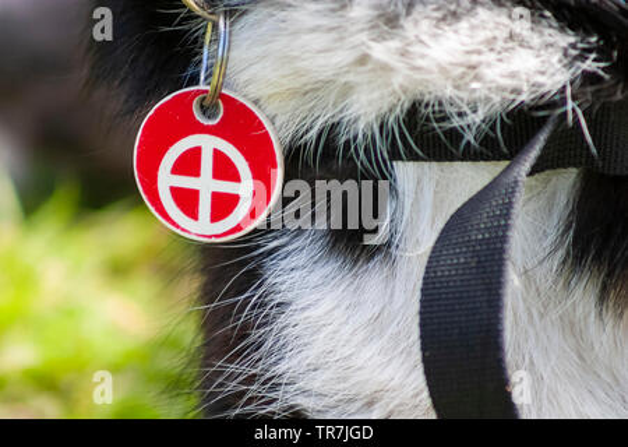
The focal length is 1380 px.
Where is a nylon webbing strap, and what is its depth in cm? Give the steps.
Position in the image: (473, 298)
Edges: (451, 415), (554, 116)
Span in the image = √((554 - 451)² + (415 - 116)²) = 316 px
Physical span ≈ 6.2 cm
Distance from the camera = focal length · physical span / span in the image = 1380 · 6.2 / 316 = 27.1 cm
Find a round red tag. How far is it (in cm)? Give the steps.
Position in the image: (208, 166)
Edges: (150, 113), (264, 218)
Span in the image = √((264 - 150)² + (218 - 113)²) = 155 px
Physical span ≈ 3.4 cm
Distance from the camera = focal length · physical span / span in the image = 1380 · 3.4 / 155 = 30.3 cm
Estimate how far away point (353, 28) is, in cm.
28.3
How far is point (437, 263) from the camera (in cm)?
27.3
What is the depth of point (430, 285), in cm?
27.2
